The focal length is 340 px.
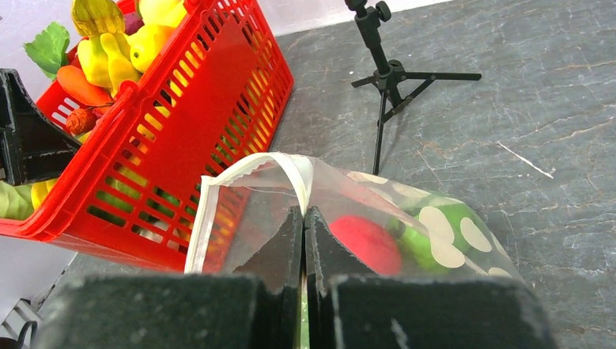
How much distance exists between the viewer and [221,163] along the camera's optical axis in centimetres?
46.4

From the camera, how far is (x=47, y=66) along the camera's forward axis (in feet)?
1.747

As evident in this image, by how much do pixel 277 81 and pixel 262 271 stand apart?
523 millimetres

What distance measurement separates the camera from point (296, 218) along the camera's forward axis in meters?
0.127

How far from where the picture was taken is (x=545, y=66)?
0.408 metres

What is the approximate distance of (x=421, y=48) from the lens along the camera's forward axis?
52.9 centimetres

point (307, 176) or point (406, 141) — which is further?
point (406, 141)

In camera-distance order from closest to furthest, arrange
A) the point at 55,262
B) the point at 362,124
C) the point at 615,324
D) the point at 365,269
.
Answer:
1. the point at 365,269
2. the point at 615,324
3. the point at 362,124
4. the point at 55,262

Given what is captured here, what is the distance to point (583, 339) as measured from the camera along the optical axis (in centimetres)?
26.0

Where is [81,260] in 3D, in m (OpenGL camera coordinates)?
(-0.437, -0.166, -0.654)

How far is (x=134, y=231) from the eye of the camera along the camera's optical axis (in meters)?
0.356

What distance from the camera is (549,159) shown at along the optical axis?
0.345 metres

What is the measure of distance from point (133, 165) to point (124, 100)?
0.063m

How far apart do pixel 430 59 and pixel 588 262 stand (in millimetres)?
334

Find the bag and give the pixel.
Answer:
(236, 212)

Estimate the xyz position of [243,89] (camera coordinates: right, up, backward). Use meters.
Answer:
(-0.091, 0.122, -0.488)

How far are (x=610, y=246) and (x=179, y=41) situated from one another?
45.8 cm

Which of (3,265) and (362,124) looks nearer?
(362,124)

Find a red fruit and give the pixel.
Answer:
(367,240)
